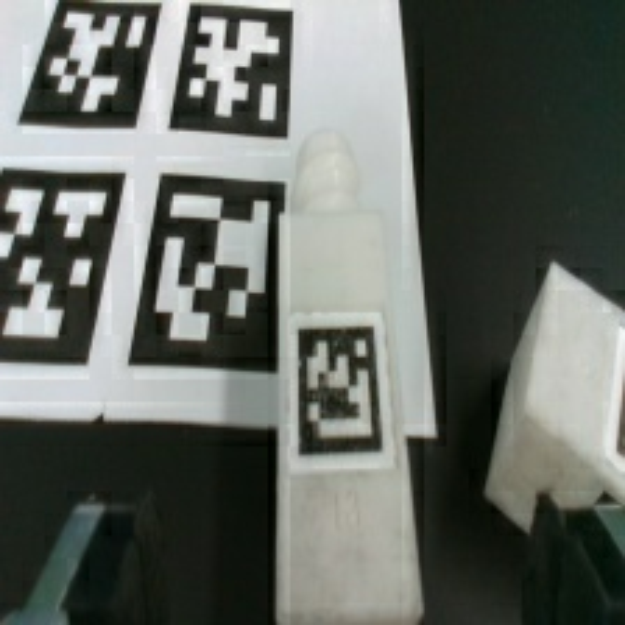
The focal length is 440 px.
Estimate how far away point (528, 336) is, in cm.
12.3
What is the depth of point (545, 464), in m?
0.111
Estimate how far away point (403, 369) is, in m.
0.143
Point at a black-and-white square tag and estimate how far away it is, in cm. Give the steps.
Pixel: (235, 68)
Edge pixels: (182, 65), (287, 75)
Size in the image = √((287 − 182)² + (75 − 65)²) = 105 px
True size ≈ 4.6 cm
Distance from the camera = focal length × true size / size in the image = 440 × 4.6 / 105 = 19.3 cm
